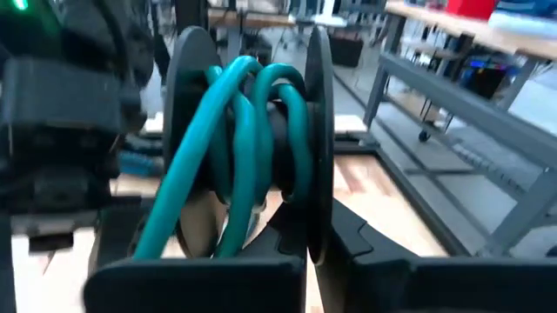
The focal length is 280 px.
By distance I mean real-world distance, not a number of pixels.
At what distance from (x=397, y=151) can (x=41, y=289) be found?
222.3 centimetres

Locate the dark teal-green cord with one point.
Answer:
[239, 130]

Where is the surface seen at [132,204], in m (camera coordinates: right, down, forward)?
(-0.091, 0.031, 0.176)

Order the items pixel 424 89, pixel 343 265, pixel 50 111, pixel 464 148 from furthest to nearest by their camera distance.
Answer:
1. pixel 424 89
2. pixel 464 148
3. pixel 50 111
4. pixel 343 265

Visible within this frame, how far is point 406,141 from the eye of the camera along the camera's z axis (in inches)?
92.05

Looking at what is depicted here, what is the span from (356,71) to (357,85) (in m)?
0.554

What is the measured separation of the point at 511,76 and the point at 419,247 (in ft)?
10.554

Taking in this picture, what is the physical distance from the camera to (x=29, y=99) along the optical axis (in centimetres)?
12.3

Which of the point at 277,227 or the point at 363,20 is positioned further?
the point at 363,20

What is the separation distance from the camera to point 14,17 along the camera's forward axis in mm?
145

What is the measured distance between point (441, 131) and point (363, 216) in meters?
1.342

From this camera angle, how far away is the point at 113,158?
166 mm

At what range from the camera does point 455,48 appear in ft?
5.255

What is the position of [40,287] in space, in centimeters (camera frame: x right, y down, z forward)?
(-27.0, 15.1, 31.8)

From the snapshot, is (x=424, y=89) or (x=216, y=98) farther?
(x=424, y=89)

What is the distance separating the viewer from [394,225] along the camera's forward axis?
45.5cm

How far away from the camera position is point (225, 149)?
0.092m

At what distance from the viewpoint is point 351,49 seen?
375.7cm
